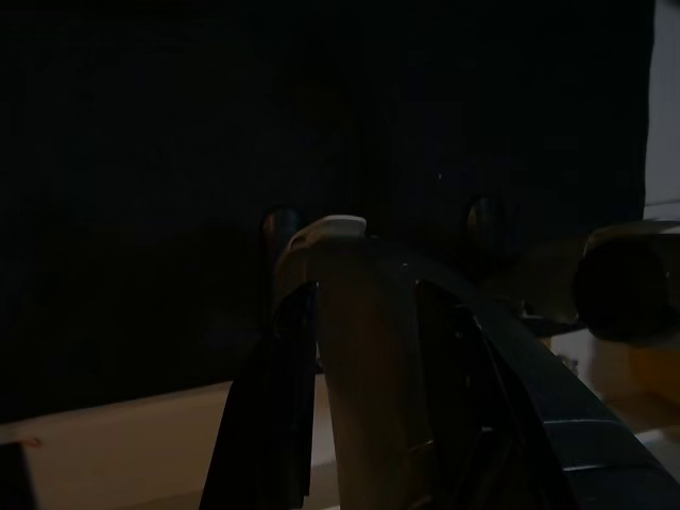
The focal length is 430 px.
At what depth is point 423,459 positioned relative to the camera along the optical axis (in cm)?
9.4

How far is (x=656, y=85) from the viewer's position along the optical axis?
0.726 m

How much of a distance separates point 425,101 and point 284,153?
0.220 metres

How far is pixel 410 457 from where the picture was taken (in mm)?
95

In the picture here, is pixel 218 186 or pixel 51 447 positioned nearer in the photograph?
pixel 51 447

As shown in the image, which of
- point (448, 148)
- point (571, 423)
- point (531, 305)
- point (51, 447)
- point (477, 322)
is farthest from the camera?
point (448, 148)

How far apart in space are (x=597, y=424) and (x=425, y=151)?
605 mm

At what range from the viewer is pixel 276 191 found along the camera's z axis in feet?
1.973

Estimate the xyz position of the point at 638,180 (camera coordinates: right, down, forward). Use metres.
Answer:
(0.519, -0.130, 0.759)

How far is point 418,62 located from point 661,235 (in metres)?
0.413

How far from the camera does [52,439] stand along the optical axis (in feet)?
1.363

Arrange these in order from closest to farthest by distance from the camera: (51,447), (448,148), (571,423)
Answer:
(571,423) → (51,447) → (448,148)

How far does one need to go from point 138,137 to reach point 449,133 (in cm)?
43.3

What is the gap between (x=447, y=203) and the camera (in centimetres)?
66.1

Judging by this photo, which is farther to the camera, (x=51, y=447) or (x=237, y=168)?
(x=237, y=168)

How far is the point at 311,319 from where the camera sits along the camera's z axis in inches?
3.78

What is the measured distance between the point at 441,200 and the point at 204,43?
391 mm

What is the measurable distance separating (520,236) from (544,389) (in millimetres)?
674

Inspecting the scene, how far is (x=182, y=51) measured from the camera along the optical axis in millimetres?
545

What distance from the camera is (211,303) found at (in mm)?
598

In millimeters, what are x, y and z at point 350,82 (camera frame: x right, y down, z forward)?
(9, -238, 600)

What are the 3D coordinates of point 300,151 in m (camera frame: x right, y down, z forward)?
(-0.060, -0.142, 0.600)

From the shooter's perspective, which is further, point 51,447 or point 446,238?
point 446,238
